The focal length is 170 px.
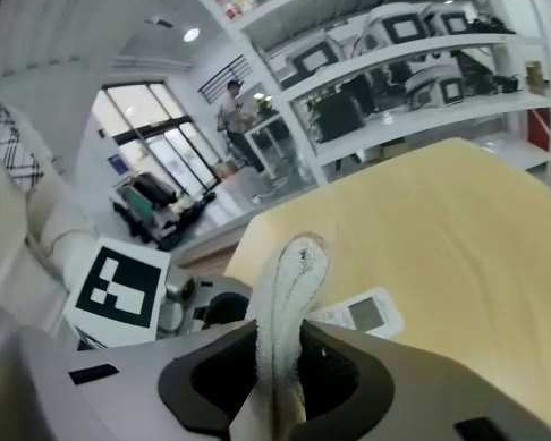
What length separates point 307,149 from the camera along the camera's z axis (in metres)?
0.828

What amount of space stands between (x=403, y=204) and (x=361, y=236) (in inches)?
3.56

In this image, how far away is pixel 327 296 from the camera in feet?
0.620

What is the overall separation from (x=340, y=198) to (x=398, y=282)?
222 millimetres

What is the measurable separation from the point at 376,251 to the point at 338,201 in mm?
164

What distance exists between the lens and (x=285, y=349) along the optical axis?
8.0 cm

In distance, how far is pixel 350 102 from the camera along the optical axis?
2.815 feet

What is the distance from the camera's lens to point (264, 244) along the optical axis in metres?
0.367

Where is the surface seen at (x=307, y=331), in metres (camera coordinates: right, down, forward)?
(0.017, 0.058, 0.078)

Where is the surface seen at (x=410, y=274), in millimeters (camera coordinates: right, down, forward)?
(146, 56, 149)

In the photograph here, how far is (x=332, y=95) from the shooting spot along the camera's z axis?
866mm

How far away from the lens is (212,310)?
0.484ft

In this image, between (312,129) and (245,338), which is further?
(312,129)

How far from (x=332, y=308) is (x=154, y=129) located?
21.903 ft

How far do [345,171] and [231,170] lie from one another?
459.2cm

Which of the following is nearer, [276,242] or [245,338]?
[245,338]

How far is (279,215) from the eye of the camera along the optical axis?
44.2cm

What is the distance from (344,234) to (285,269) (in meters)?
0.189

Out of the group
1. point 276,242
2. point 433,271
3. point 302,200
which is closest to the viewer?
point 433,271

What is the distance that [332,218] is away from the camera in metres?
0.308

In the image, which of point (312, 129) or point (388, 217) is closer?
point (388, 217)

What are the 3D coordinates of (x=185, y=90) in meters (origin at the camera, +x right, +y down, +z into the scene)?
(-3.337, -4.923, 5.244)

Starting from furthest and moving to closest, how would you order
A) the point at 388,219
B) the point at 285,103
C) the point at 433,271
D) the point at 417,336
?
the point at 285,103, the point at 388,219, the point at 433,271, the point at 417,336
